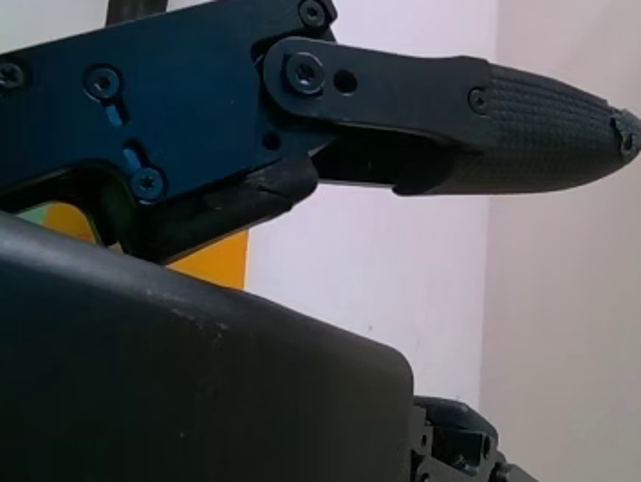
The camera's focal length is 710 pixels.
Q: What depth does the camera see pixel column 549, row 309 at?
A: It's roughly 76 centimetres from the lens.
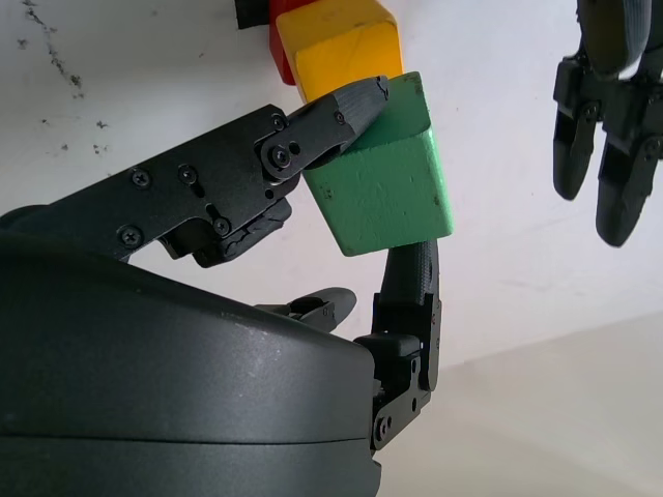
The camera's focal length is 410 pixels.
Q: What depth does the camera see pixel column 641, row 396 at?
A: It's roughly 70 centimetres from the lens.
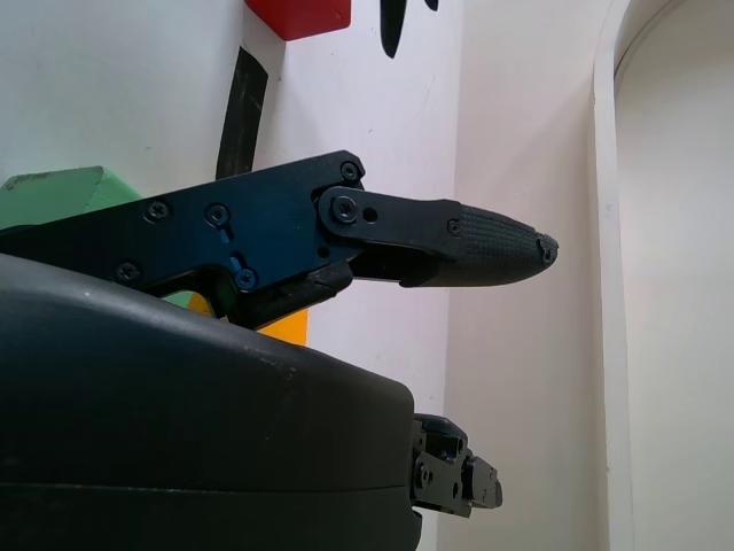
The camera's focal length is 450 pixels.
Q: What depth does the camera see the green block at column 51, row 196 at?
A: It's roughly 13 centimetres from the lens.
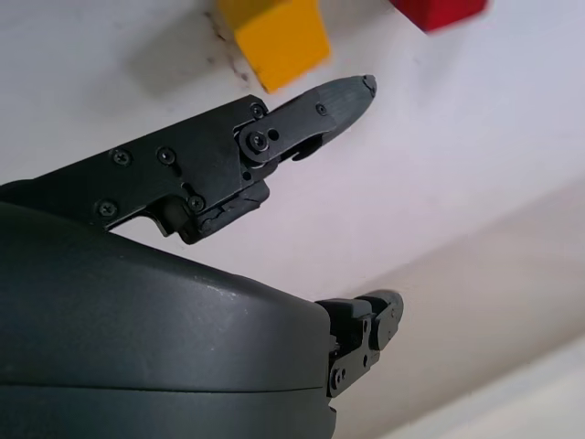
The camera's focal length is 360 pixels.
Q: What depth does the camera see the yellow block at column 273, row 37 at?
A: It's roughly 19 centimetres from the lens.
